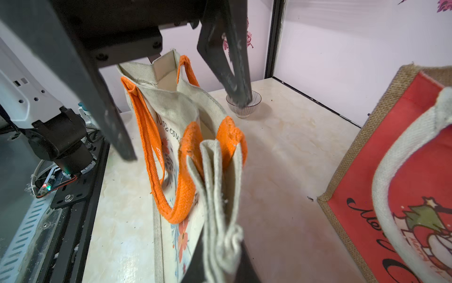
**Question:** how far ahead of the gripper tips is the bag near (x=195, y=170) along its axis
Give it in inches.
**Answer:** 0.5 inches

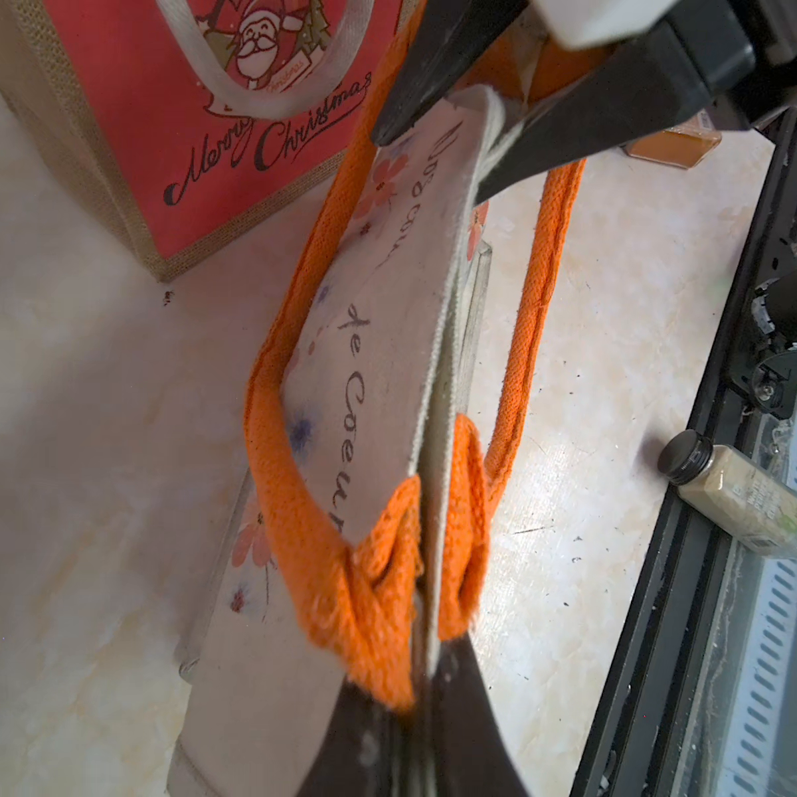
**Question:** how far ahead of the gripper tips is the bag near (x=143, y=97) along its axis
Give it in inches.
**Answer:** 8.3 inches

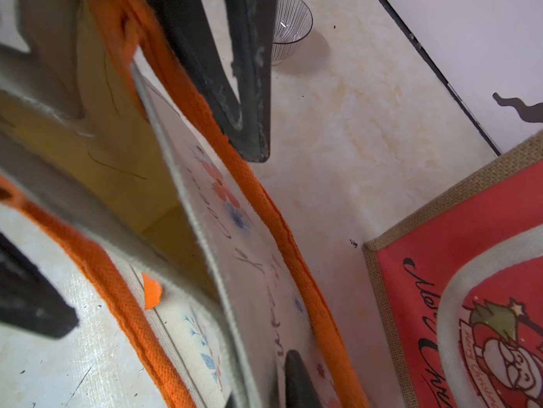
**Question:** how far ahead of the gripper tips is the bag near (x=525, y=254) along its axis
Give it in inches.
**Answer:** 2.2 inches

